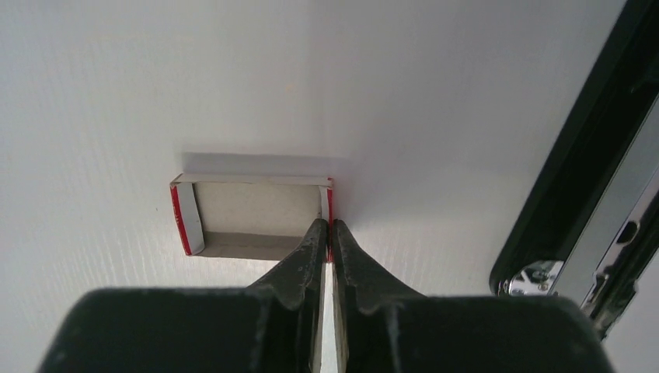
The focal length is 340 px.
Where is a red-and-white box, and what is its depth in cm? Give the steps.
Location: (245, 215)
Opposite edges: (175, 215), (331, 219)
Size in pixels = √((331 - 175)² + (219 - 215)²) = 156 px
Real size ≈ 6.8 cm
Distance from the camera = focal length × real size / size in pixels = 340 × 6.8 / 156 = 14.8 cm
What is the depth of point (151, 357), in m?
0.030
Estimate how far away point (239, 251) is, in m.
0.154
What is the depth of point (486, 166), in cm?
13.2
